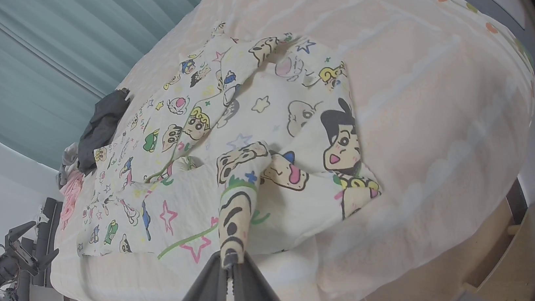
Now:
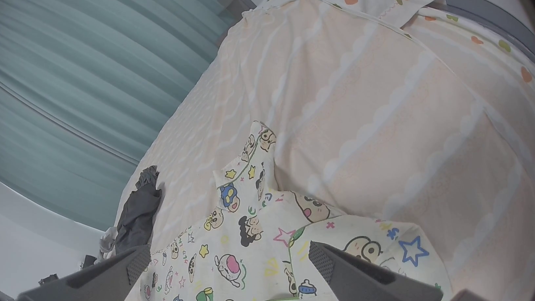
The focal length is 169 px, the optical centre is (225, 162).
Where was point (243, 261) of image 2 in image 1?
[189, 95]
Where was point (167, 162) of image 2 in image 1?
[139, 80]
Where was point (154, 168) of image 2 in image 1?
[126, 89]
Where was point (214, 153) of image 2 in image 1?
[183, 53]
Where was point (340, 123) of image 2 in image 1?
[271, 9]
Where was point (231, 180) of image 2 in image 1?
[192, 58]
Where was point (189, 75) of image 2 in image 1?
[173, 17]
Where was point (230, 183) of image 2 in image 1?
[191, 59]
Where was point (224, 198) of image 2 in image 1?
[183, 69]
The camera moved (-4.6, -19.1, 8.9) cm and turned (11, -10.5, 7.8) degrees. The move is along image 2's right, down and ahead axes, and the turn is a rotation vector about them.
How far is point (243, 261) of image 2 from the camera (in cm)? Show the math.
Match in image 1: (189, 95)
Lens distortion: too large to triangulate
Estimated depth ~ 21.4 cm
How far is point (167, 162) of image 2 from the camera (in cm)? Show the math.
Match in image 1: (139, 80)
Lens distortion: too large to triangulate
Estimated depth ~ 72.6 cm
